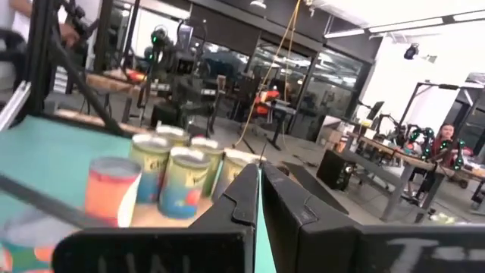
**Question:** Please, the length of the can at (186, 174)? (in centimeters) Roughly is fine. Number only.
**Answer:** 11

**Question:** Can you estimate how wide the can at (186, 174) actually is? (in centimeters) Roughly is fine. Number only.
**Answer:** 6

